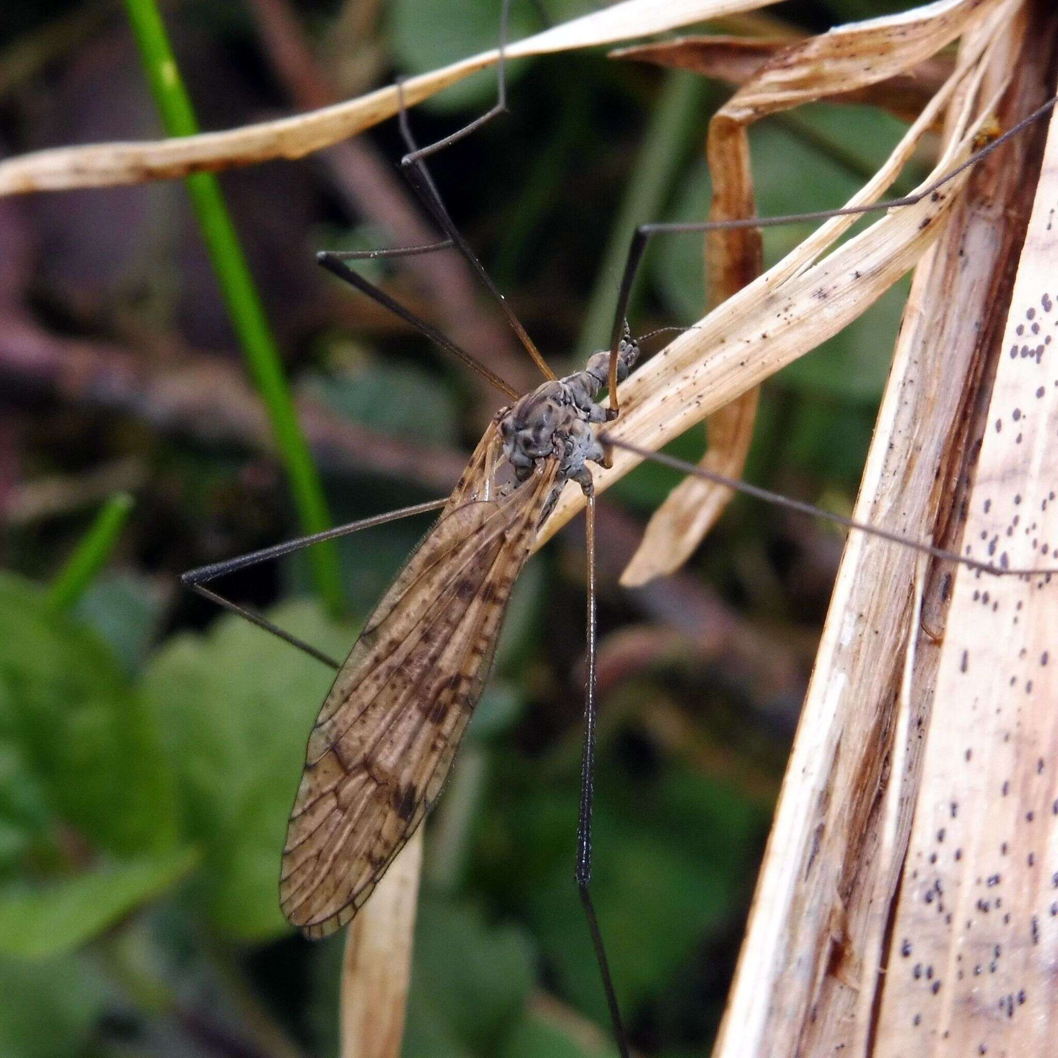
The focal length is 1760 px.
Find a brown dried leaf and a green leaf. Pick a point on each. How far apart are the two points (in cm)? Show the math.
Brown dried leaf: pixel (778, 313), depth ≈ 5.0 cm
Green leaf: pixel (241, 751), depth ≈ 6.1 cm
Gap in the image plane ≈ 2.2 cm
Depth gap = 6.1 - 5.0 = 1.1 cm
Straight-line distance = √(gap in the image plane² + depth gap²) = √(2.2² + 1.1²) = 2.5 cm
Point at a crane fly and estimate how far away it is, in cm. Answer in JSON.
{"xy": [432, 655], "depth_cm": 5.7}
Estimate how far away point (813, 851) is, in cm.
4.5
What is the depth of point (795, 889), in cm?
4.4
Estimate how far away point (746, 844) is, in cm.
7.3
